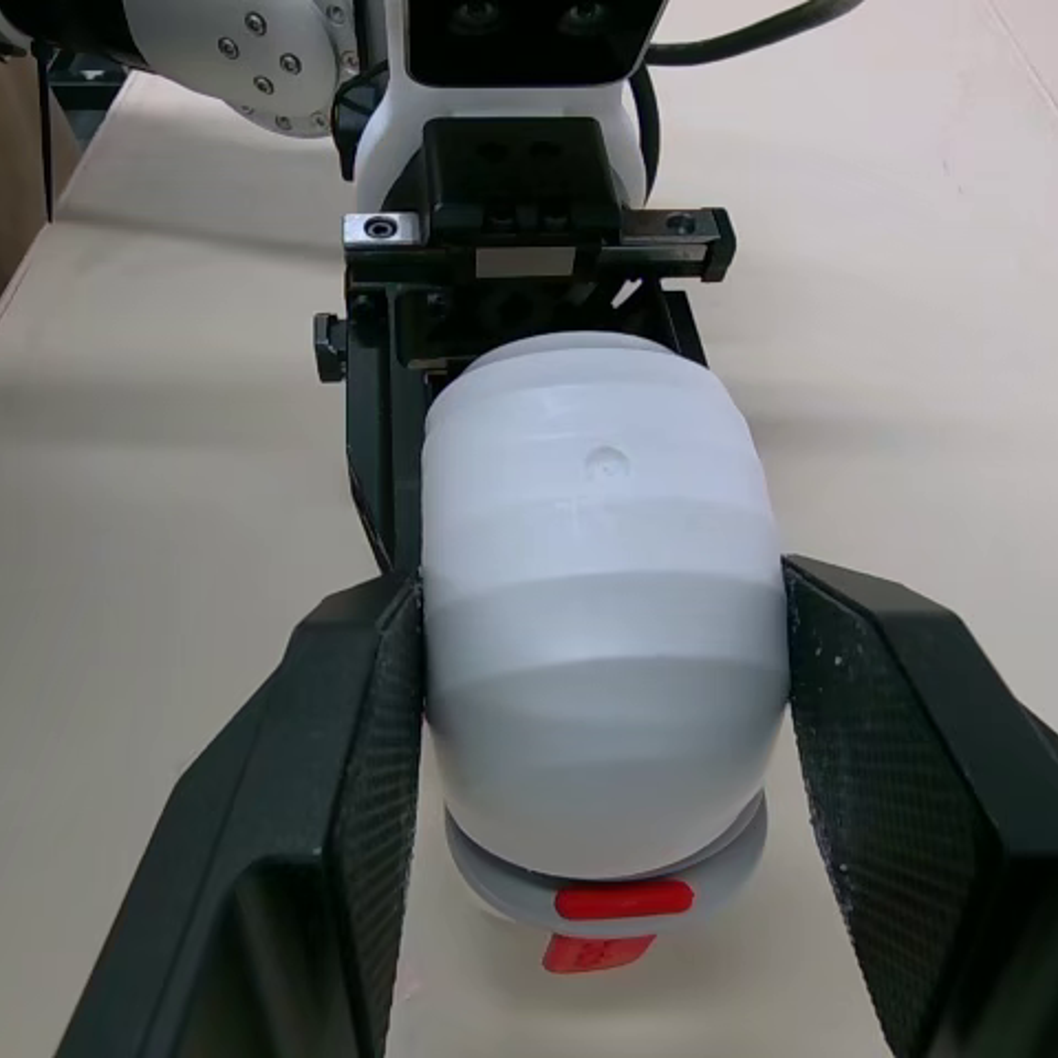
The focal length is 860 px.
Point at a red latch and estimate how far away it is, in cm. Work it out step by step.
Position in the image: (609, 902)
Edge pixels: (556, 906), (692, 895)
Span in the image = sqrt((692 - 556)**2 + (906 - 895)**2) = 136 px
Real span ~ 1.5 cm
Distance from the camera = focal length * real span / span in the image = 860 * 1.5 / 136 = 9.5 cm
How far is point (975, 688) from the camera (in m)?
0.067
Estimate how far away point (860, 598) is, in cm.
8.0
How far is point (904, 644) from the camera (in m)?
0.072
